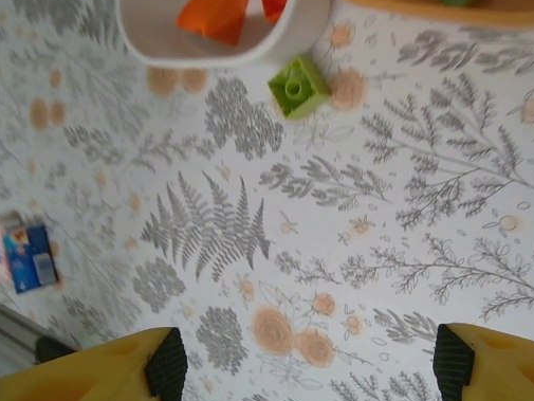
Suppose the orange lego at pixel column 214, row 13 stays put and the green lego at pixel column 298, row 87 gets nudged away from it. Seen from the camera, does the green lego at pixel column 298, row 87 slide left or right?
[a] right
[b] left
a
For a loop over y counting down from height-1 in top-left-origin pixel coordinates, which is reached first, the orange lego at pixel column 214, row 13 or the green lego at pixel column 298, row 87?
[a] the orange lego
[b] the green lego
b
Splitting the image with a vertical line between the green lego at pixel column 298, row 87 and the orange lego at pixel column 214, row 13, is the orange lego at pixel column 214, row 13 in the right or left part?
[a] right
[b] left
b
